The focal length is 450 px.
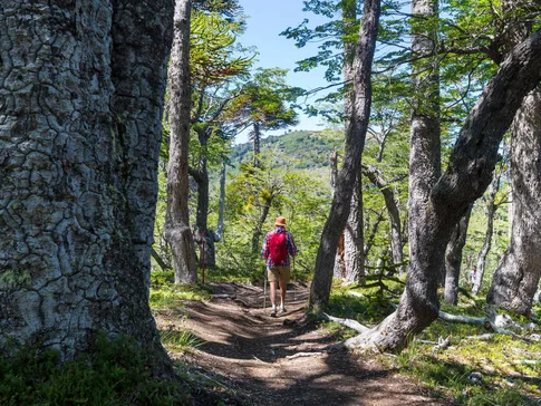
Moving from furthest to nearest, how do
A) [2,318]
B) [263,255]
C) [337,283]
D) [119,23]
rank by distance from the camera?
[337,283] > [263,255] > [119,23] > [2,318]

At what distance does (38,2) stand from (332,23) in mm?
8169

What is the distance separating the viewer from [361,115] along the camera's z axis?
26.6ft

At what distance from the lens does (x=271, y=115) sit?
67.9 feet

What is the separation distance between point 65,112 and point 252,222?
21973mm

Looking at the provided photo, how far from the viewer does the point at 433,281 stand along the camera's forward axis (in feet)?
17.4

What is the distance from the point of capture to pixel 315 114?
9492 millimetres

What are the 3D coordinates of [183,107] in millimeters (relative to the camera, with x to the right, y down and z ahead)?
(-1845, -2024, 9555)

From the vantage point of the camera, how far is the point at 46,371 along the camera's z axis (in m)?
2.21

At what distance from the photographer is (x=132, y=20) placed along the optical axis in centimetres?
289

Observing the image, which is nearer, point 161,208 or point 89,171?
point 89,171

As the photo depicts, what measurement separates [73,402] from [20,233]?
0.86 m

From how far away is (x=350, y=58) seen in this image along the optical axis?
9.62 meters

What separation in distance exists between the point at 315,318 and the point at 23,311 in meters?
6.53

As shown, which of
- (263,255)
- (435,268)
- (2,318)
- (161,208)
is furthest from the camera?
(161,208)

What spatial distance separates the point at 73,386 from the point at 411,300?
13.8ft

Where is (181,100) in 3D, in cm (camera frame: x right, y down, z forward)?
(-188, -215, 951)

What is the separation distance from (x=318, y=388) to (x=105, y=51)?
4.02 m

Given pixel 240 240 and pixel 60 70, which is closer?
pixel 60 70

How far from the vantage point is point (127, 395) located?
7.78ft

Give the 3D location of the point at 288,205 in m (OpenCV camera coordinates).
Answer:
(0.97, 0.15, 24.43)

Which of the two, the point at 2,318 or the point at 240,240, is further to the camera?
the point at 240,240

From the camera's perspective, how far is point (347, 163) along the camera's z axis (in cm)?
829
